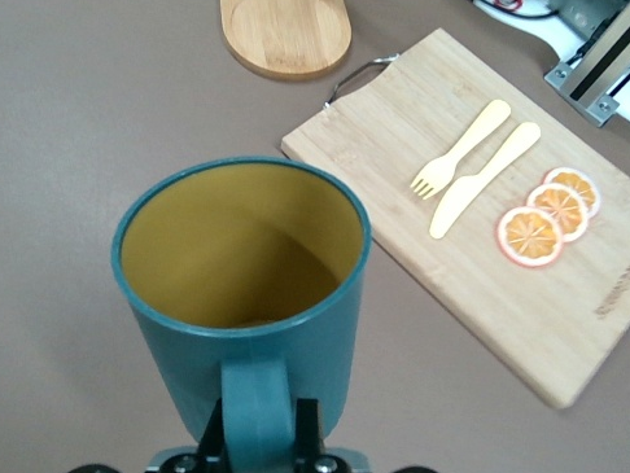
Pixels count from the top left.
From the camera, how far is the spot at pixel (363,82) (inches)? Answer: 21.0
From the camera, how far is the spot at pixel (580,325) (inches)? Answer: 16.8
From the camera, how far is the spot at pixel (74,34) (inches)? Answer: 20.0
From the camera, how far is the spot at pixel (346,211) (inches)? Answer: 6.7
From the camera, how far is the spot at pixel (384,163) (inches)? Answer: 18.5
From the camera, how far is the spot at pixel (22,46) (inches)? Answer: 19.4
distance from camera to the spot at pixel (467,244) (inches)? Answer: 17.5
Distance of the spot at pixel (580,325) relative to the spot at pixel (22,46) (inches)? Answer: 22.8
